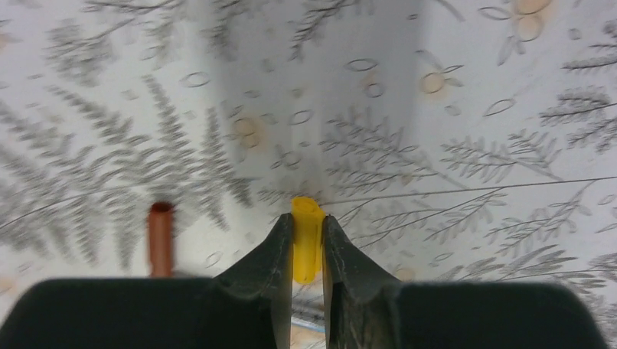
Operator: The point at (234, 272) — depth, in centimeters?
Robot: about 8.3 centimetres
Operator: what depth is the point at (585, 53) at
(Unit: centimeters)
Robot: about 12.2 centimetres
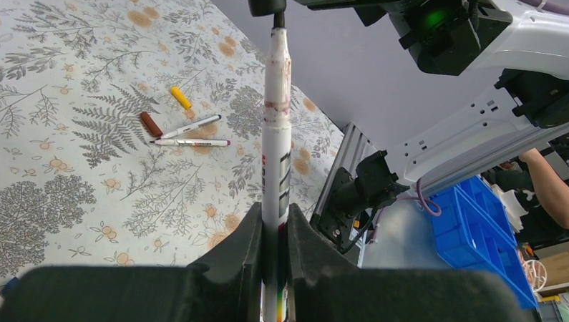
Operator: The point at (142, 195) — depth, in centimeters?
Robot: about 38.4 centimetres
Operator: what depth is the point at (351, 57) at
(Unit: centimeters)
Robot: about 77.1 centimetres
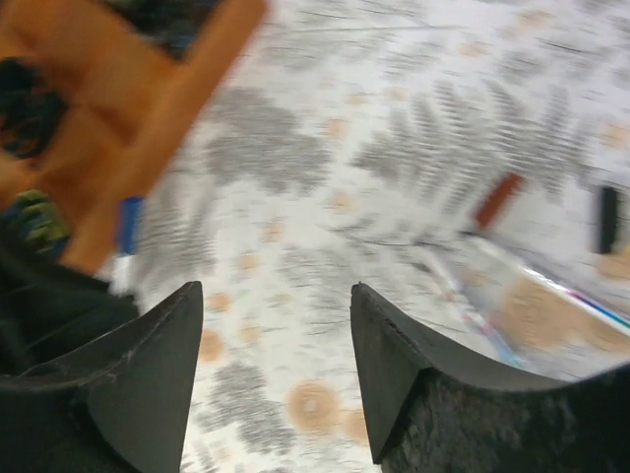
Operator: The point at (89, 268) — depth, in centimeters?
Robot: about 39.3 centimetres
Operator: what depth is the point at (278, 128) at
(Unit: centimeters)
Robot: about 35.9 centimetres
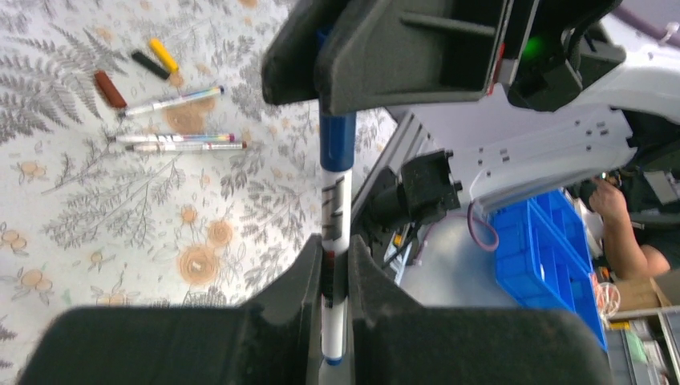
Operator: The point at (559, 166) — depth, in centimeters?
Robot: about 40.1 centimetres
Operator: what depth is the point at (239, 212) at
(Unit: centimeters)
Robot: about 40.2 centimetres
